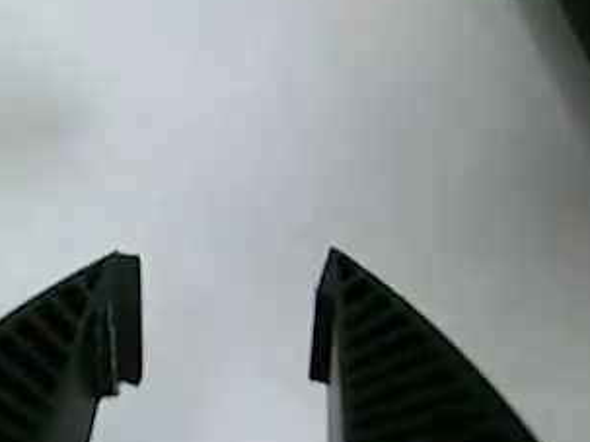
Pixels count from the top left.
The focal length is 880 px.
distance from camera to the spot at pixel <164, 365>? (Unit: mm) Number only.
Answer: 194
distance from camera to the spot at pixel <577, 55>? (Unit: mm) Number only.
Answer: 177
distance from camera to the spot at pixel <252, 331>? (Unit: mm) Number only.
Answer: 193
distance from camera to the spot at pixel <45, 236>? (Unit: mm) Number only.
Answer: 180
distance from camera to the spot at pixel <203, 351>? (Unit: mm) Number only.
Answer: 194
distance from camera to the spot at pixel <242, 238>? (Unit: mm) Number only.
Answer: 185
